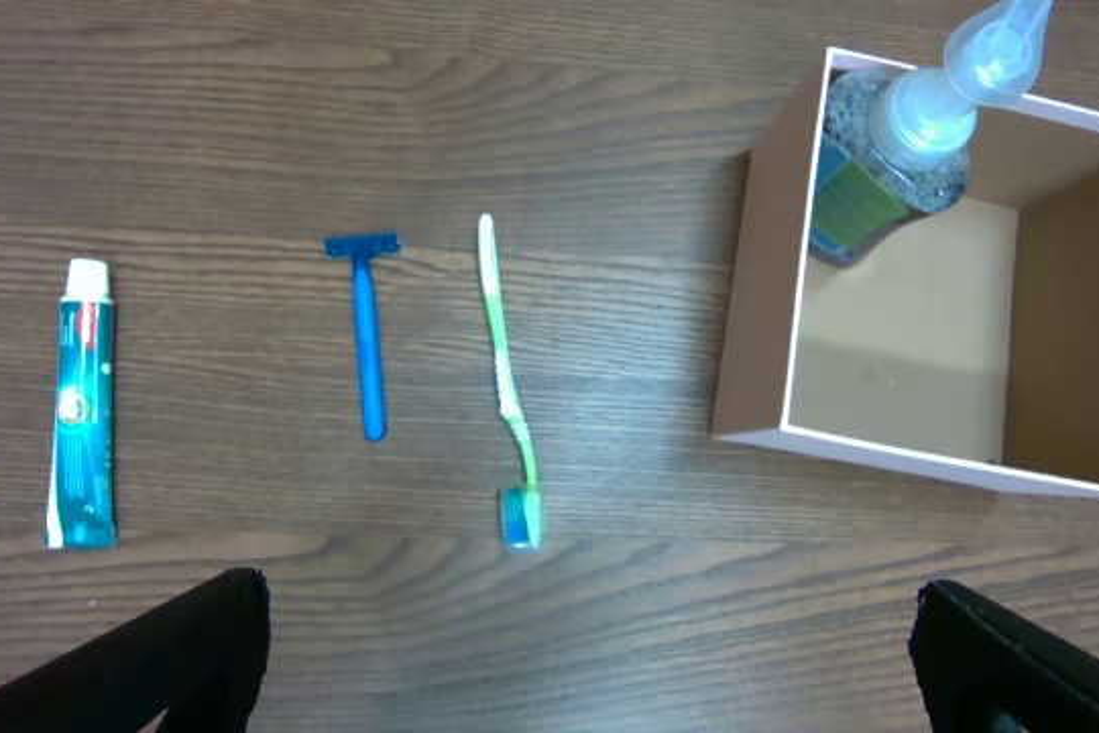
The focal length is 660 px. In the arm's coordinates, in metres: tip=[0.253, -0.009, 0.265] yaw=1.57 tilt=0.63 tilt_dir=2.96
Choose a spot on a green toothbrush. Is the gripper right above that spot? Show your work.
Green toothbrush: pixel (522, 497)
Spot straight below the gripper: (527, 509)
Offset right in the image: about -0.002 m
Offset up in the image: about 0.006 m
Image right, in the arm's axes = (cos(yaw), sin(yaw)) = (cos(1.57), sin(1.57)) = (0.001, 1.000)
Image up, in the arm's axes = (-sin(yaw), cos(yaw)) = (-1.000, 0.001)
Move = offset right * image right + offset up * image up = -0.002 * (0.001, 1.000) + 0.006 * (-1.000, 0.001) = (-0.006, -0.002) m
New position = tip + move = (0.253, -0.009) + (-0.006, -0.002) = (0.247, -0.011) m
Length of the move = sqrt((-0.006)^2 + (-0.002)^2) = 0.006 m
Lined up (within 0.02 m)? 0.006 < 0.02, so yes
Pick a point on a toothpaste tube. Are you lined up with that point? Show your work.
Toothpaste tube: pixel (78, 516)
Spot straight below the gripper: (527, 509)
Offset right in the image: about -0.224 m
Offset up in the image: about -0.005 m
Image right, in the arm's axes = (cos(yaw), sin(yaw)) = (cos(1.57), sin(1.57)) = (0.001, 1.000)
Image up, in the arm's axes = (-sin(yaw), cos(yaw)) = (-1.000, 0.001)
Move = offset right * image right + offset up * image up = -0.224 * (0.001, 1.000) + (-0.005) * (-1.000, 0.001) = (0.005, -0.224) m
New position = tip + move = (0.253, -0.009) + (0.005, -0.224) = (0.258, -0.233) m
Length of the move = sqrt(0.005^2 + (-0.224)^2) = 0.224 m
Lined up (within 0.02 m)? 0.224 >= 0.02, so no
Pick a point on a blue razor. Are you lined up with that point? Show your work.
Blue razor: pixel (355, 247)
Spot straight below the gripper: (527, 509)
Offset right in the image: about -0.099 m
Offset up in the image: about 0.142 m
Image right, in the arm's axes = (cos(yaw), sin(yaw)) = (cos(1.57), sin(1.57)) = (0.001, 1.000)
Image up, in the arm's axes = (-sin(yaw), cos(yaw)) = (-1.000, 0.001)
Move = offset right * image right + offset up * image up = -0.099 * (0.001, 1.000) + 0.142 * (-1.000, 0.001) = (-0.142, -0.099) m
New position = tip + move = (0.253, -0.009) + (-0.142, -0.099) = (0.111, -0.108) m
Length of the move = sqrt((-0.142)^2 + (-0.099)^2) = 0.173 m
Lined up (within 0.02 m)? 0.173 >= 0.02, so no
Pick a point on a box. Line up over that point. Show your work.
Box: pixel (955, 363)
Spot straight below the gripper: (527, 509)
Offset right in the image: about 0.264 m
Offset up in the image: about 0.090 m
Image right, in the arm's axes = (cos(yaw), sin(yaw)) = (cos(1.57), sin(1.57)) = (0.001, 1.000)
Image up, in the arm's axes = (-sin(yaw), cos(yaw)) = (-1.000, 0.001)
Move = offset right * image right + offset up * image up = 0.264 * (0.001, 1.000) + 0.090 * (-1.000, 0.001) = (-0.090, 0.264) m
New position = tip + move = (0.253, -0.009) + (-0.090, 0.264) = (0.163, 0.255) m
Length of the move = sqrt((-0.090)^2 + 0.264^2) = 0.279 m
Lined up before moving (within 0.02 m)? 0.279 >= 0.02, so no
